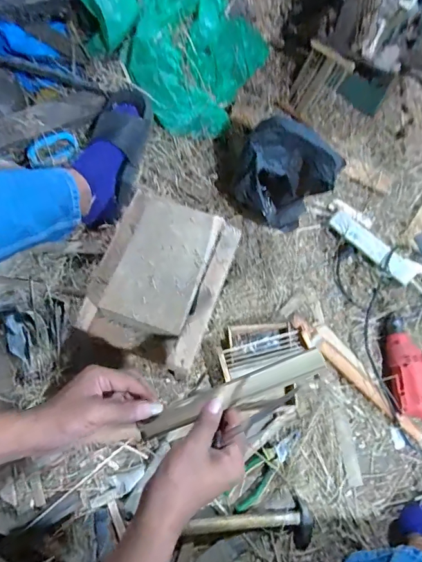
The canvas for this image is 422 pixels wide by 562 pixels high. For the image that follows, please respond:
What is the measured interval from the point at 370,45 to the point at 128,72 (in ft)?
1.642

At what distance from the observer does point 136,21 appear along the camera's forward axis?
0.813m

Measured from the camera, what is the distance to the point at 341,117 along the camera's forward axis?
3.186 ft

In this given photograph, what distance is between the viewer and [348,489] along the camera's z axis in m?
0.711

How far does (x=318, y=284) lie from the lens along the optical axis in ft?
2.803

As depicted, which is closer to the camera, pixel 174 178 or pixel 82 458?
pixel 82 458

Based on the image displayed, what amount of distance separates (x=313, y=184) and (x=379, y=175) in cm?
30.0

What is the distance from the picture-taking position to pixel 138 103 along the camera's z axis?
0.814 metres

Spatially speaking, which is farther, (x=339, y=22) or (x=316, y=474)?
(x=339, y=22)

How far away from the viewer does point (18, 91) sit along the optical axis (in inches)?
34.95

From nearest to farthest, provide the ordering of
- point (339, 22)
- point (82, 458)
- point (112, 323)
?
point (112, 323) → point (82, 458) → point (339, 22)

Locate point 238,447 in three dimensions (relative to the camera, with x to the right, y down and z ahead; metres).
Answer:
(0.028, 0.170, 0.411)

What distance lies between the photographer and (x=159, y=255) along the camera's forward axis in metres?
0.612

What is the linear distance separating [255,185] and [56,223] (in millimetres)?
352

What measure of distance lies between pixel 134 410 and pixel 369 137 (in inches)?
33.65

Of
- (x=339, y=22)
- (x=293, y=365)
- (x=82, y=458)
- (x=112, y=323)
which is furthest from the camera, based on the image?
(x=339, y=22)

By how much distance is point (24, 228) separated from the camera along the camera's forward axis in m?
0.634

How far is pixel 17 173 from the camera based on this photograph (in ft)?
2.165

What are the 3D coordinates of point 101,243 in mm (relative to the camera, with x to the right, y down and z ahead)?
(-208, -72, 776)

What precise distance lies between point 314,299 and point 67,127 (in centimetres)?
61.3

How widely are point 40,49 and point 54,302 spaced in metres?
0.524

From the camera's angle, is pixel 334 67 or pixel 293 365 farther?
pixel 334 67

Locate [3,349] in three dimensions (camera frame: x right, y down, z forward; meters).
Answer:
(-0.387, 0.129, 0.754)
